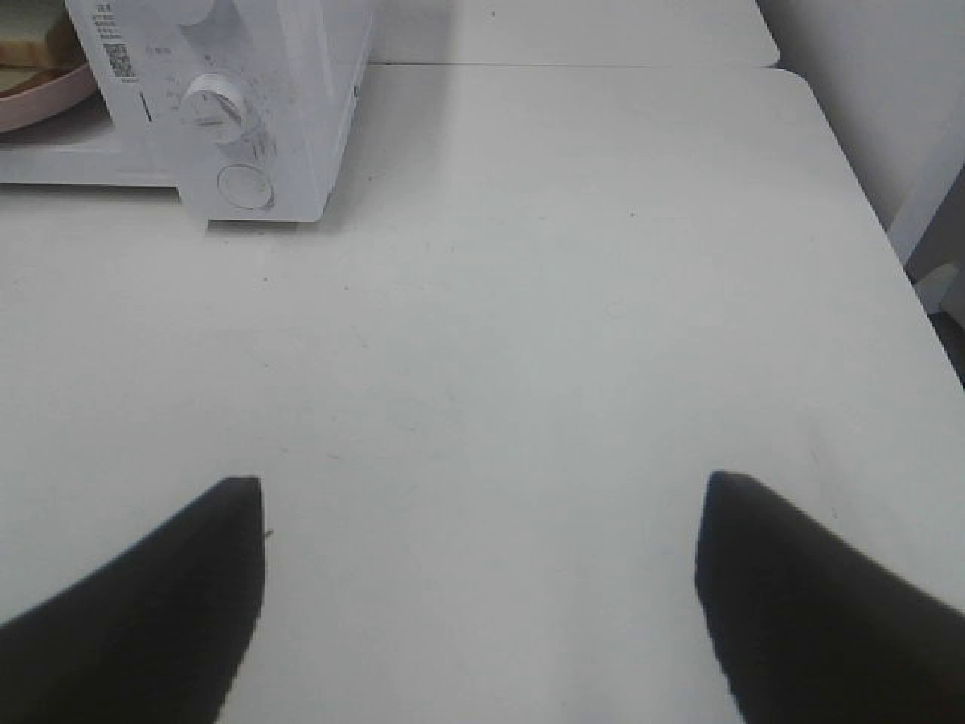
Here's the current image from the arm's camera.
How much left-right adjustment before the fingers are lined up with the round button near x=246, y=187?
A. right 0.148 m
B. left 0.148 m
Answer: B
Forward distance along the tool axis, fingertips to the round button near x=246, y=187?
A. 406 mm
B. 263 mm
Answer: A
